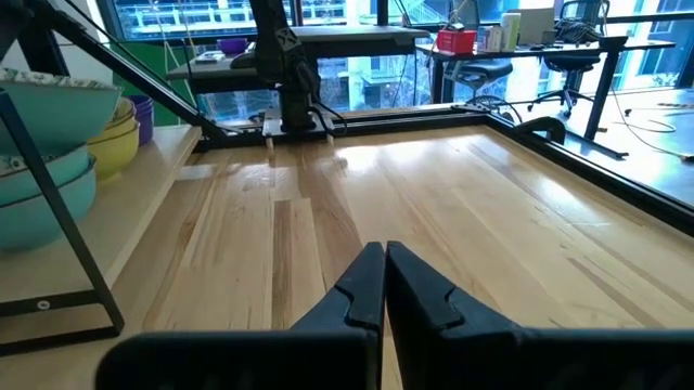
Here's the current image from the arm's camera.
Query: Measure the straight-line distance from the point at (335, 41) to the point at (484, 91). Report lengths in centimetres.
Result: That's roughly 274.3 centimetres.
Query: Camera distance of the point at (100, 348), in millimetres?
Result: 252 millimetres from the camera.
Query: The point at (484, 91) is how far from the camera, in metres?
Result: 3.384 metres from the camera.
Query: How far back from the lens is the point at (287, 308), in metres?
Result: Looks like 0.283 metres.
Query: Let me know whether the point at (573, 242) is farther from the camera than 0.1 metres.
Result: yes
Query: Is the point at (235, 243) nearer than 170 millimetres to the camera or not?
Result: no
